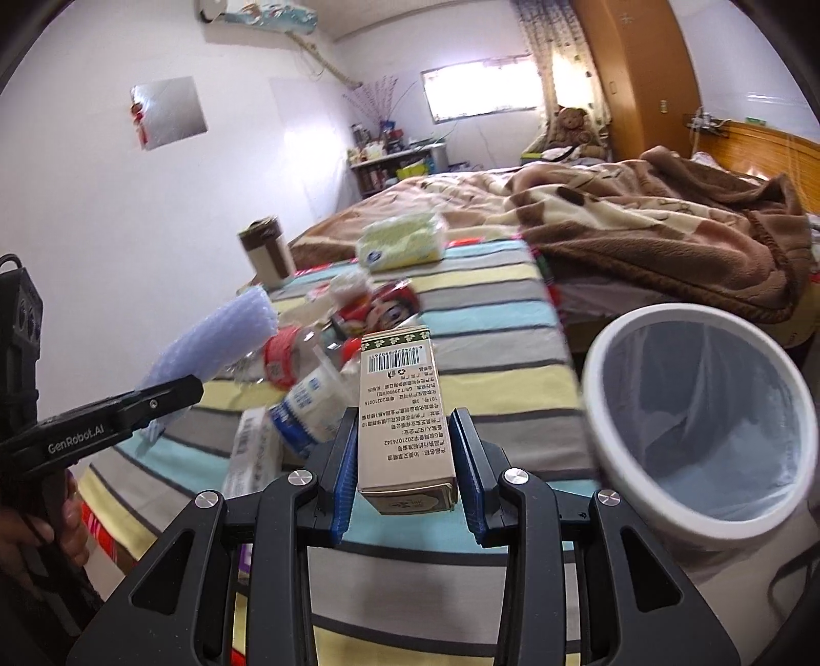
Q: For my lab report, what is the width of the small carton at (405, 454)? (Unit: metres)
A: 0.030
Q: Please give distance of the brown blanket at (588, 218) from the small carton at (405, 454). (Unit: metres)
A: 0.732
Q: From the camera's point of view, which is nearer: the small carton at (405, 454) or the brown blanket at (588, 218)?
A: small carton
